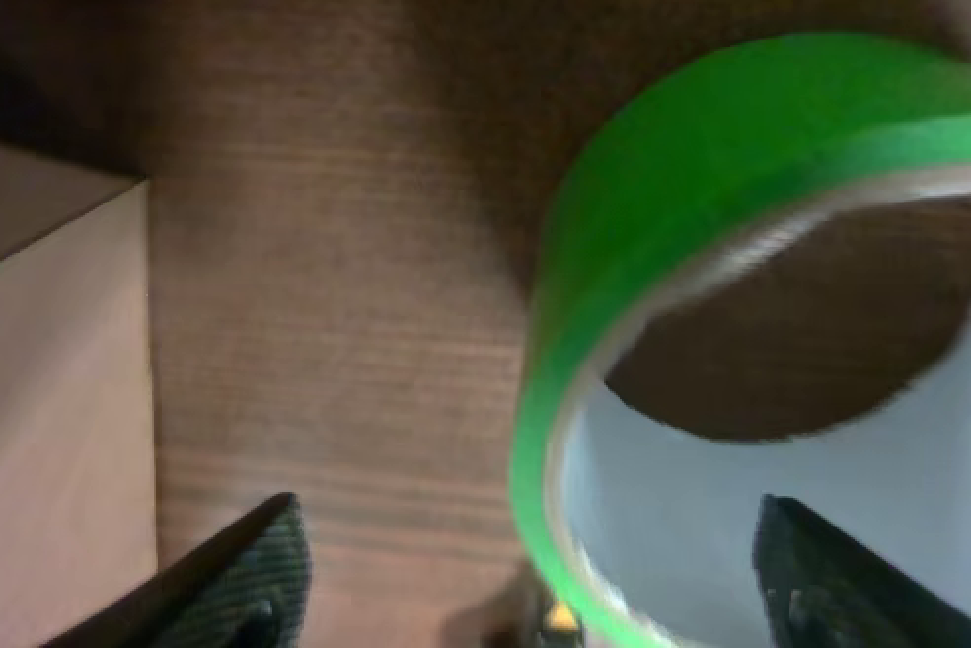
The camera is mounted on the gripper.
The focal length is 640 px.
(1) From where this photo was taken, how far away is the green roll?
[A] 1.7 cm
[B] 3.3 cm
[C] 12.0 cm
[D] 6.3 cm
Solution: [D] 6.3 cm
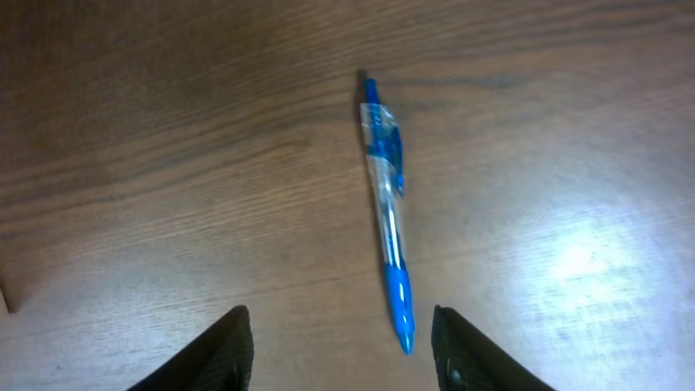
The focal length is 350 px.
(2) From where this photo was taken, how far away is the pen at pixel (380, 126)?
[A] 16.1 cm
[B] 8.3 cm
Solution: [A] 16.1 cm
